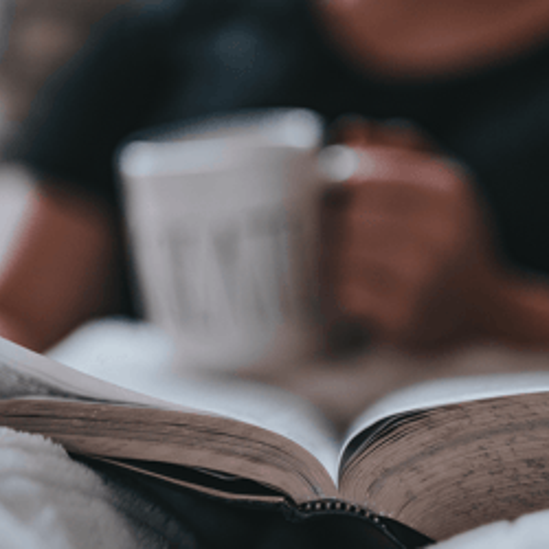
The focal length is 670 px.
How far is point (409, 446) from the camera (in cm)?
17.2
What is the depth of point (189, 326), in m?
0.31
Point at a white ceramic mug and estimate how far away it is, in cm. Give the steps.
Location: (229, 236)
Edges: (222, 117), (238, 367)
Size in pixels = sqrt((238 - 222)^2 + (367 - 117)^2) = 251 px
Actual size: about 11.4 cm
Depth = focal length * actual size / size in pixels = 670 * 11.4 / 251 = 30.4 cm
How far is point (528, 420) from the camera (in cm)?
16.8
